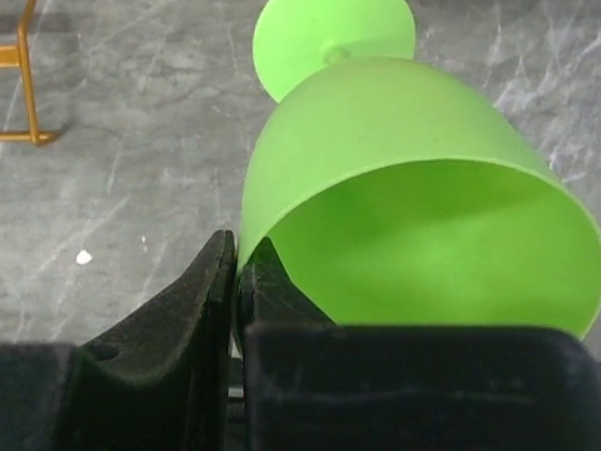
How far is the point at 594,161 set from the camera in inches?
16.01

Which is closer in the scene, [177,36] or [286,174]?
[286,174]

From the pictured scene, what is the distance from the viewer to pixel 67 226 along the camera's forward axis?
0.39 m

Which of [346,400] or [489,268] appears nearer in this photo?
[346,400]

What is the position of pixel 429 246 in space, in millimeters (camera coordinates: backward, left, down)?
(-191, -41, 7)

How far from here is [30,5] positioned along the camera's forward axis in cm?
31.7

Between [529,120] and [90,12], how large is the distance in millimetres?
297

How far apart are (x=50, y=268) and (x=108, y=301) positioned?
0.04 meters

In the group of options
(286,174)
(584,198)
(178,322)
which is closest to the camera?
(178,322)

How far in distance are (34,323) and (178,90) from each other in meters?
0.20

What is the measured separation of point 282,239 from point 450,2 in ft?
0.83

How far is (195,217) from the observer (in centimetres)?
39.3

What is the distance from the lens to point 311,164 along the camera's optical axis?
12.7cm

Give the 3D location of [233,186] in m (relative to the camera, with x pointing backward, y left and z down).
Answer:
(-0.389, 0.046, -0.027)

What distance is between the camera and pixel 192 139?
1.238ft

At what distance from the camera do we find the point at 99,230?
1.278 feet

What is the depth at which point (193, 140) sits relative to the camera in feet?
1.24

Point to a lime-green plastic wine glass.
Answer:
(417, 193)
